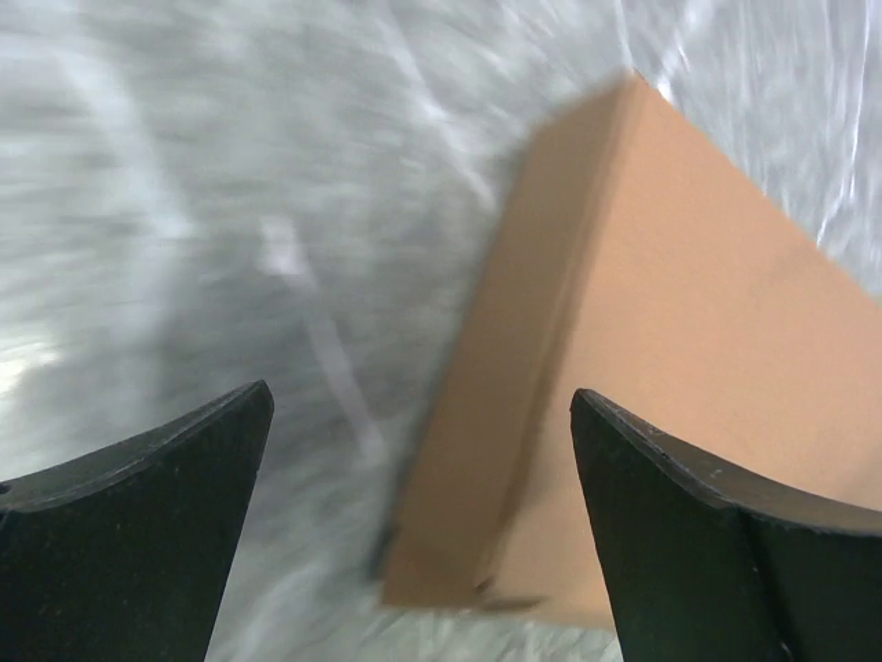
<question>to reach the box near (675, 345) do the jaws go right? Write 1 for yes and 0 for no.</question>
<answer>1</answer>
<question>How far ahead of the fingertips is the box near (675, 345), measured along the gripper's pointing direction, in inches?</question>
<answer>1.4 inches.</answer>
